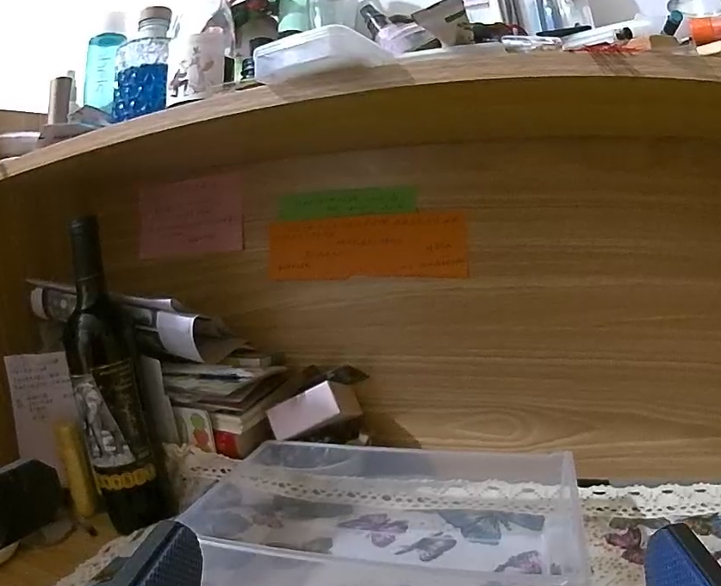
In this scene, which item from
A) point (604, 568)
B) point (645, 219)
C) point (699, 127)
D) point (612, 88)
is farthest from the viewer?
point (645, 219)

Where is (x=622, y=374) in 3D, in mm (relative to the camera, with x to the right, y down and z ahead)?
(252, 73, 464)

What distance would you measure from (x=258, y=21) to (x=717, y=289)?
0.503 metres

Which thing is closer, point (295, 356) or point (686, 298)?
point (686, 298)

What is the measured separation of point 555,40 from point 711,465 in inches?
17.30

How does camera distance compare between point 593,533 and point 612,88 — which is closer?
point 612,88

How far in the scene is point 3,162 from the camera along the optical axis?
39.6 cm

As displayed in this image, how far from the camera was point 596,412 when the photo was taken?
0.475 meters

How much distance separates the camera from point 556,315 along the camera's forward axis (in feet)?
1.572

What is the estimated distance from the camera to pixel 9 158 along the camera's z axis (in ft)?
1.315

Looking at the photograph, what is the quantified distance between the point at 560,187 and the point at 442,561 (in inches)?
13.52

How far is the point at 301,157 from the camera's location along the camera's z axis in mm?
537

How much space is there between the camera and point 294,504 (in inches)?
17.88

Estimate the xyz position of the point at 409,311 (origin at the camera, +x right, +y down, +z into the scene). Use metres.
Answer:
(0.048, 0.018, 0.524)

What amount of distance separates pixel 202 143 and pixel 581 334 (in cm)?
38.0

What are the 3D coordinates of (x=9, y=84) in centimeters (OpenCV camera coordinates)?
(-58.4, -36.9, 69.3)

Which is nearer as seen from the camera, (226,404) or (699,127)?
(699,127)

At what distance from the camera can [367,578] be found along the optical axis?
0.260 meters

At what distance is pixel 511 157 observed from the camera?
0.474 metres

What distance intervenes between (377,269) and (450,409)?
6.27 inches

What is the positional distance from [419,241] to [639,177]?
8.69 inches

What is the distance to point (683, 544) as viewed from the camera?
0.262 feet

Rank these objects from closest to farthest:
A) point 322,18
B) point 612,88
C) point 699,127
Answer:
point 612,88, point 699,127, point 322,18
